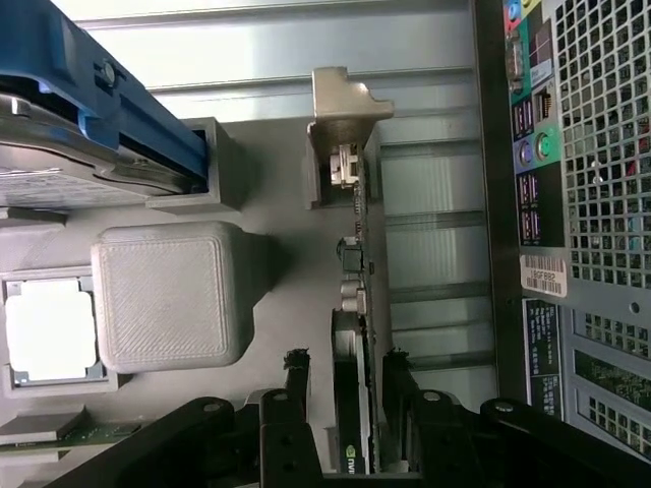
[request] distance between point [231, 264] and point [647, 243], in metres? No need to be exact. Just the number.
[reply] 0.13
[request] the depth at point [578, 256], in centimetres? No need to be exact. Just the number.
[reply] 16
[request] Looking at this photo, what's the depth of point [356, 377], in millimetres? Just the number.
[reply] 142
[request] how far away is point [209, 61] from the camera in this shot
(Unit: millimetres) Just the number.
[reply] 220
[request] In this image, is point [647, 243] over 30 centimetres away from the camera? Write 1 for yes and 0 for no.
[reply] 0
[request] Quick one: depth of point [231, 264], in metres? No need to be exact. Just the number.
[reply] 0.08
